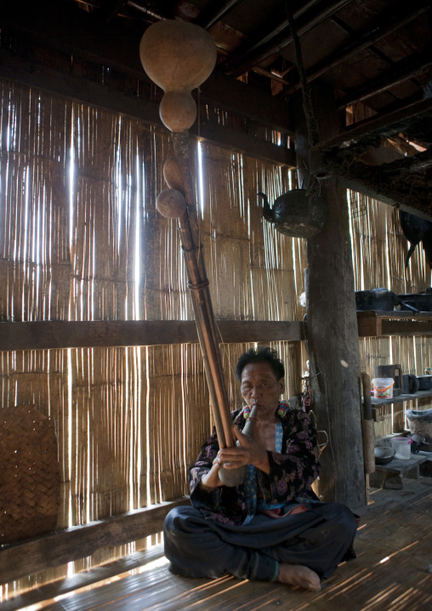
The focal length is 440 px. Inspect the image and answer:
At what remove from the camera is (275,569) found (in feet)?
7.43

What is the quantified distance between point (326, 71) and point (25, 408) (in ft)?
10.5

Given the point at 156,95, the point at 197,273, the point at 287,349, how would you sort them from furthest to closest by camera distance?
1. the point at 287,349
2. the point at 156,95
3. the point at 197,273

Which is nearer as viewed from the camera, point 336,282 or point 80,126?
point 80,126

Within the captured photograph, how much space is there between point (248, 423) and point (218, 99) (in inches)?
93.8

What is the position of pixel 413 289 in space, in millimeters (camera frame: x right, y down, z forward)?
(2466, -196, 5520)

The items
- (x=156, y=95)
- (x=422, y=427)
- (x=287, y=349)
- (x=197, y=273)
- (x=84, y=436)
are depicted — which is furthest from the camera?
(x=422, y=427)

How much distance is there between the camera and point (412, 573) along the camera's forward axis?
2.35 meters

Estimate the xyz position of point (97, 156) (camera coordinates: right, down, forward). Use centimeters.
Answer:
(-76, -96, 284)

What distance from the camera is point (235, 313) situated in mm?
3445

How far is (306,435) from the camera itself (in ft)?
8.55

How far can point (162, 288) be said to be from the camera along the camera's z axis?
121 inches

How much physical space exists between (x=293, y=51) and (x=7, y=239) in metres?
2.39

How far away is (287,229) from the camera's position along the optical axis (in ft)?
10.6

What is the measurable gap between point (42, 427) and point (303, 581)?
1588 millimetres

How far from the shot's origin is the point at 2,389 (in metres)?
2.38

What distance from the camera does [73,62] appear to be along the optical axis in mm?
2805

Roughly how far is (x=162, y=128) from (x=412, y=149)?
3700 millimetres

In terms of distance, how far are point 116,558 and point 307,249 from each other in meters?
2.58

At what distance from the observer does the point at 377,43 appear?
3191mm

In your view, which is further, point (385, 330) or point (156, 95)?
point (385, 330)

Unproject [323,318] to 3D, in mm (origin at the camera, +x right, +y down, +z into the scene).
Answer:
(855, 105, 3520)
